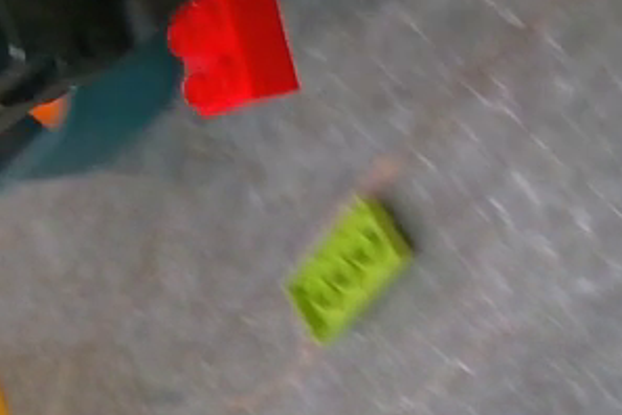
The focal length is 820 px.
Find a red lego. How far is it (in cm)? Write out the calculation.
Position in the image: (229, 38)
Endpoints: (176, 54), (282, 21)
Span in the image = √((282 - 176)² + (54 - 21)²) = 111 px
Actual span ≈ 3.5 cm
Depth = focal length · actual span / span in the image = 820 · 3.5 / 111 = 25.9 cm
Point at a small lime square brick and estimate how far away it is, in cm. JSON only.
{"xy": [363, 250], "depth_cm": 33.5}
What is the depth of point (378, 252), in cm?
32.8
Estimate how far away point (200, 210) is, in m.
0.420
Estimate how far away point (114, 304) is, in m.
0.496
